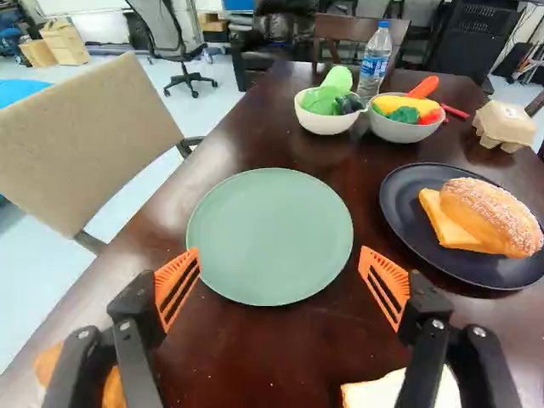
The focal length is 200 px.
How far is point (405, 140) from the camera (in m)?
0.461
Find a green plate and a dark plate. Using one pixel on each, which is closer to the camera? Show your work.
Green plate: at (270, 229), depth ≈ 32.8 cm
Dark plate: at (499, 272), depth ≈ 27.4 cm
Compare the depths: 27.4 < 32.8
Answer: dark plate
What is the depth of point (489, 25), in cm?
189.7
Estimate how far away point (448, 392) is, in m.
0.186
